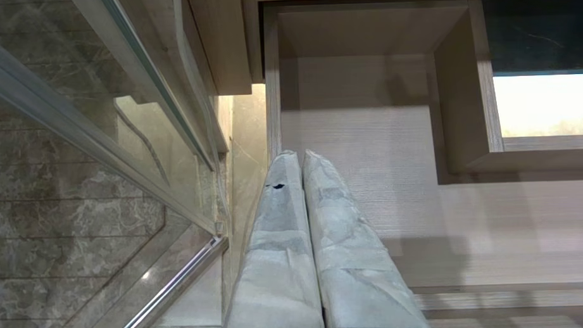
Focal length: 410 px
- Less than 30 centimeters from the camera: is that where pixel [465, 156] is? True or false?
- False.
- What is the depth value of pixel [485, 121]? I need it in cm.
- 50.1 centimeters or so.
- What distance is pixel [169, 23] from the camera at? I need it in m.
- Estimated at 0.404 meters.
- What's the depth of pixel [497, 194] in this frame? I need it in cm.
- Approximately 60.0 centimeters.
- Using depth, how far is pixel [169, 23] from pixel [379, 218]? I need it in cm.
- I'd say 37.0 centimeters.
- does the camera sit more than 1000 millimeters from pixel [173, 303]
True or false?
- False.
